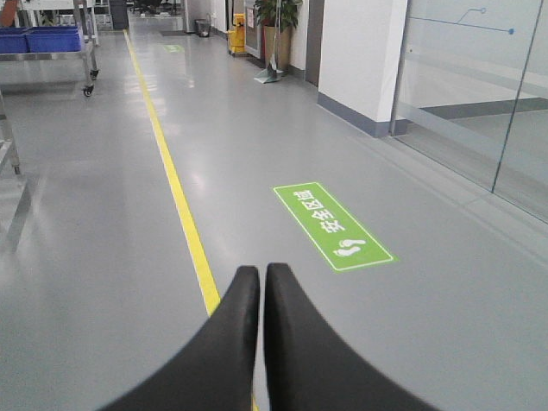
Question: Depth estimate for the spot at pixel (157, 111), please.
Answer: 3454 millimetres

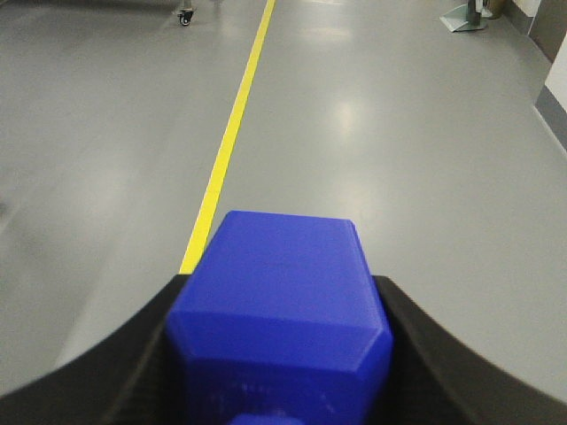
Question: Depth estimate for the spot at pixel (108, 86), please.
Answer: 2216 millimetres

